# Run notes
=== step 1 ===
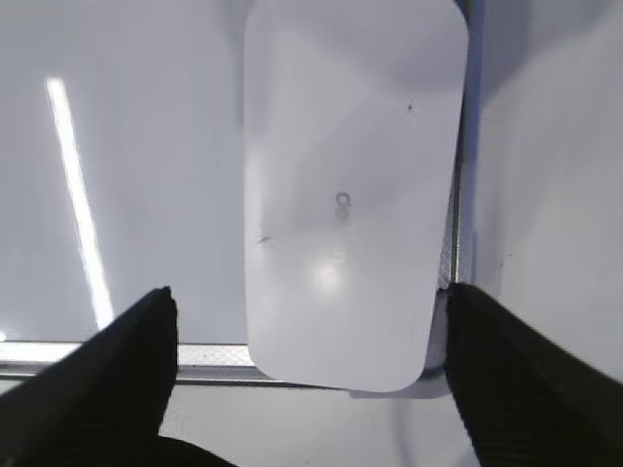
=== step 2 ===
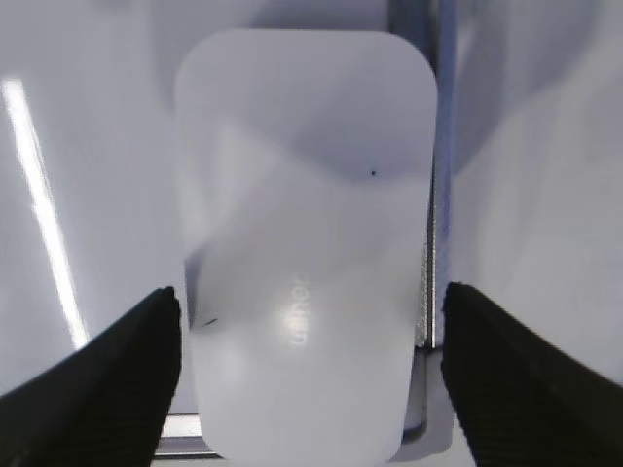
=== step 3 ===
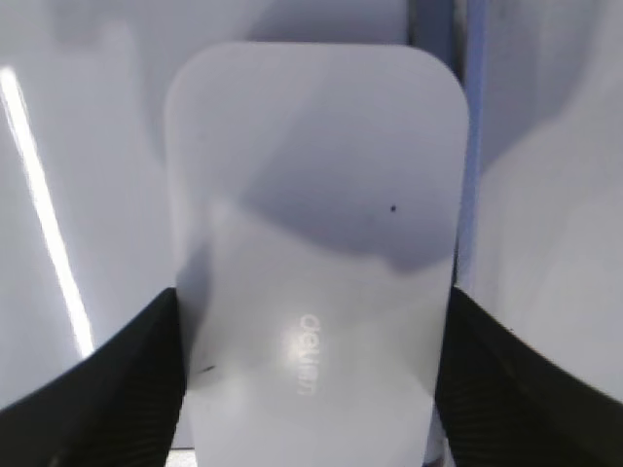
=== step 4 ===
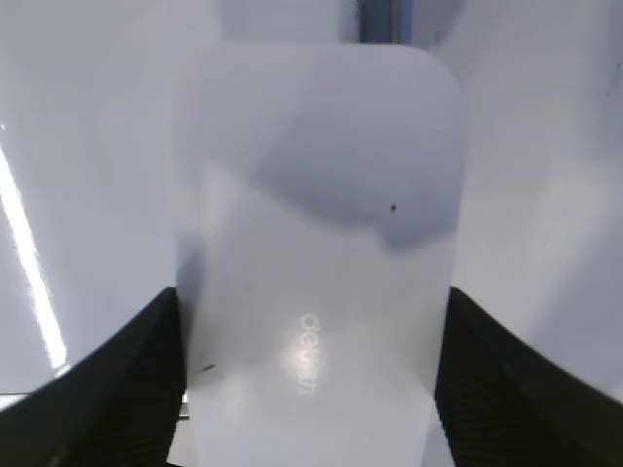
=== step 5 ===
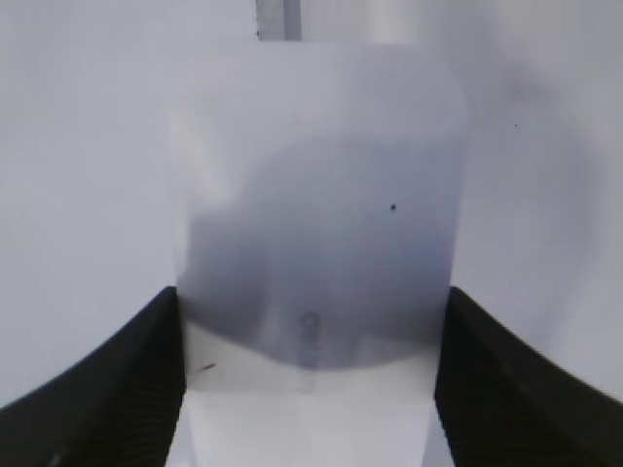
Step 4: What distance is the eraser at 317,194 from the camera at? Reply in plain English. It's 9.9 centimetres away.
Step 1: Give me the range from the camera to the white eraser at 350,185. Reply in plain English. The camera is 13.9 centimetres from the white eraser at 350,185.
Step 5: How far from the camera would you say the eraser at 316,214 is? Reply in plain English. Roughly 10.1 centimetres.
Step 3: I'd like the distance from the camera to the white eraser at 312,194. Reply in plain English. 9.9 centimetres from the camera.
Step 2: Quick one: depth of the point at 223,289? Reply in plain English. Depth: 12.4 centimetres.
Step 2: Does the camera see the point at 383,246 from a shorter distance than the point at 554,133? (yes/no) Yes.
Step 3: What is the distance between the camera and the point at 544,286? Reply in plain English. The camera is 15.3 centimetres from the point at 544,286.
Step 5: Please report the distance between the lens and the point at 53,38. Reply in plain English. Roughly 29.5 centimetres.
